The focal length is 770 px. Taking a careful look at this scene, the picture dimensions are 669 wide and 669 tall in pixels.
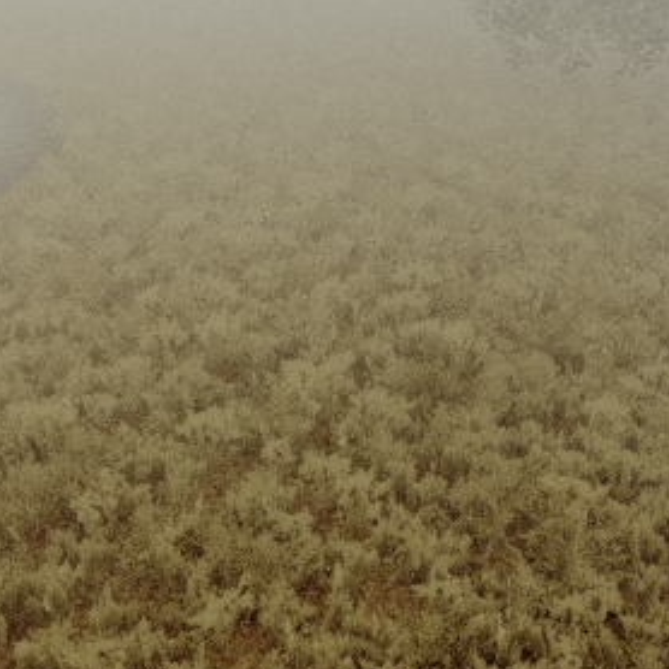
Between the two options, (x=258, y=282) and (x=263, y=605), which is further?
(x=258, y=282)

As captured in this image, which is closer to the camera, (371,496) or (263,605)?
(263,605)

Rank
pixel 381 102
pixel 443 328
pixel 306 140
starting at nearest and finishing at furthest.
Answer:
pixel 443 328 < pixel 306 140 < pixel 381 102

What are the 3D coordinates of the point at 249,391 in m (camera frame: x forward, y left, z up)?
(8.69, 0.98, -0.61)

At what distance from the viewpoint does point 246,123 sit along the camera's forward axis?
17.5 m

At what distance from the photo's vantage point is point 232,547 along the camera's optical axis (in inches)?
241

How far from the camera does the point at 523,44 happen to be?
2257 cm

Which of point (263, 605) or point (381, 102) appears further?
point (381, 102)

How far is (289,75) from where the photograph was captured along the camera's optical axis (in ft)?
80.8

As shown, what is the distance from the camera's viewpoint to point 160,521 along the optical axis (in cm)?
626

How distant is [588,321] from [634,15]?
54.4 ft

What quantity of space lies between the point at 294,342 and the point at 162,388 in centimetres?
206

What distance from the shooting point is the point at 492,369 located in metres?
8.70

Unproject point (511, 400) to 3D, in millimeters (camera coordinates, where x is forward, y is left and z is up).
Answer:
(8488, -1882, -680)

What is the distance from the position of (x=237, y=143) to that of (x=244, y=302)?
22.7 feet

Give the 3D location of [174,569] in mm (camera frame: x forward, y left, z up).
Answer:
(5929, 1229, -1758)

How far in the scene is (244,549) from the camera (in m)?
5.89

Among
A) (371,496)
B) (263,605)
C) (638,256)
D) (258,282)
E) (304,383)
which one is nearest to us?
(263,605)

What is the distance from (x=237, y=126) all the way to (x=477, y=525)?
44.3ft

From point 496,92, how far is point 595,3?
12.2 ft

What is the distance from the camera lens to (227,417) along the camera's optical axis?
739 centimetres

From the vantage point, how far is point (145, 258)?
35.3 feet

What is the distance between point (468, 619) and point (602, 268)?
7417mm
